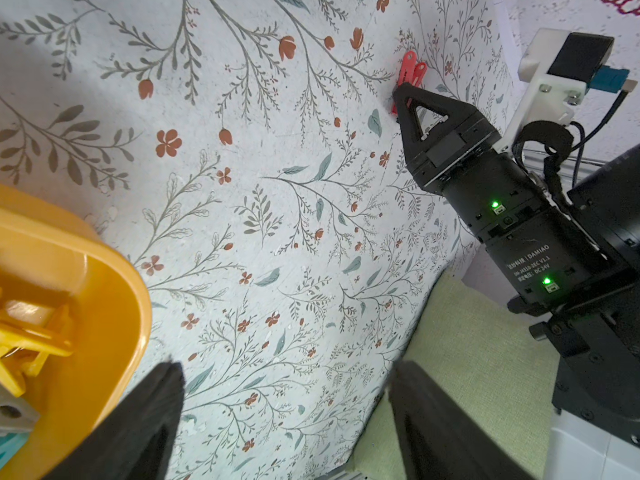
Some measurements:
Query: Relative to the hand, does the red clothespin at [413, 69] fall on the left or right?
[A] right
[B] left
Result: [A]
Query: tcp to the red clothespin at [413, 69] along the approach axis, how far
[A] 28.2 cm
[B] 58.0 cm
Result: [A]
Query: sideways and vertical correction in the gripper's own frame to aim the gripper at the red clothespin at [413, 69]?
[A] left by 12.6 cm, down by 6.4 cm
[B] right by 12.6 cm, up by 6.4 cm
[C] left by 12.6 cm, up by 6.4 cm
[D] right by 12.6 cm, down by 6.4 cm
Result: [B]
